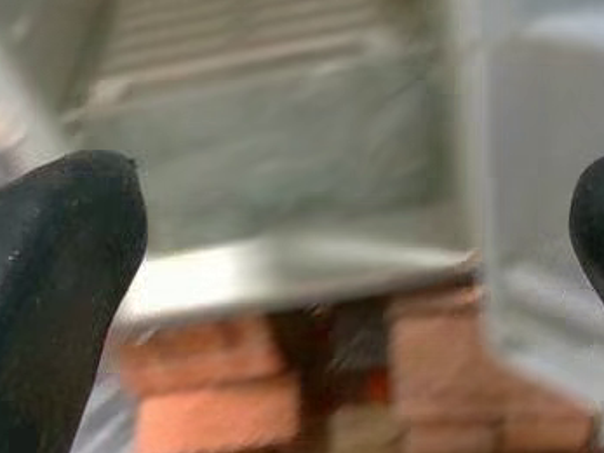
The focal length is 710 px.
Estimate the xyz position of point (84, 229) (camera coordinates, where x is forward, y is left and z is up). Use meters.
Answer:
(0.080, 0.024, 0.000)

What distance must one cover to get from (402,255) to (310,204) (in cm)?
12.4

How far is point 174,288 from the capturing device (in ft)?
2.737

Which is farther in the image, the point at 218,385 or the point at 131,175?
the point at 218,385

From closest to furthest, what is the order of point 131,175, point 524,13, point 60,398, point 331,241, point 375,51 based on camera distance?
1. point 60,398
2. point 131,175
3. point 524,13
4. point 375,51
5. point 331,241

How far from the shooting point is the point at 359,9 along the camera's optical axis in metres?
0.706

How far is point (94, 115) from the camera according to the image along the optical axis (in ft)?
2.343

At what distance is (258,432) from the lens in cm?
88.8

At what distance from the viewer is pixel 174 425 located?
0.916 m

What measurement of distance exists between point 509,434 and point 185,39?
1.813 feet

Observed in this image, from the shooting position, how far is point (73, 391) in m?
0.083

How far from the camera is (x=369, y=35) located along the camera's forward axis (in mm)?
672

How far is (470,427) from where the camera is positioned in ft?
2.582

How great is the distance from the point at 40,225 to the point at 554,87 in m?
0.418

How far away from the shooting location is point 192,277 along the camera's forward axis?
2.751 ft

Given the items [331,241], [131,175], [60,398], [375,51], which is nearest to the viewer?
[60,398]

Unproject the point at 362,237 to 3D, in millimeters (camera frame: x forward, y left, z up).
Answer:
(827, -70, -12)

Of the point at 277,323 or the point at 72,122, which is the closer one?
the point at 72,122

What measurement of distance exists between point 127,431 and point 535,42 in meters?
0.794

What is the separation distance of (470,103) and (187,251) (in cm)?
49.0

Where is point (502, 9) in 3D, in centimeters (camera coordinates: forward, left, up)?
(40.5, -11.9, 12.8)

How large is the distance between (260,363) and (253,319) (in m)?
0.081
